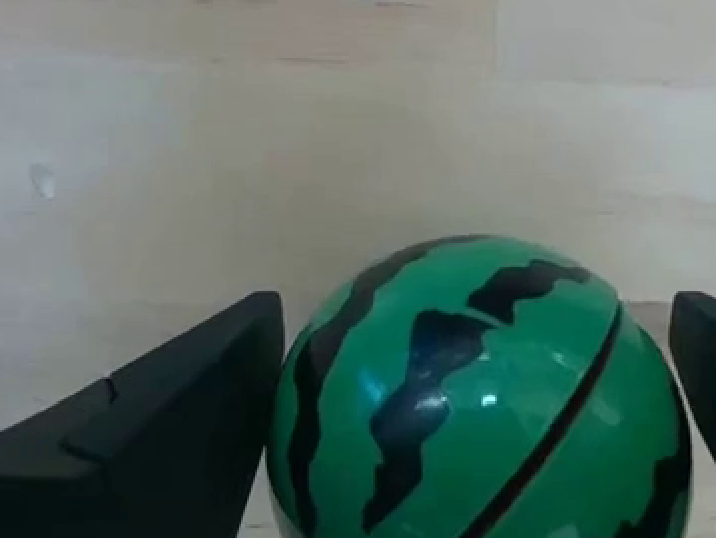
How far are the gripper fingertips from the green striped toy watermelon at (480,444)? about 1.4 inches
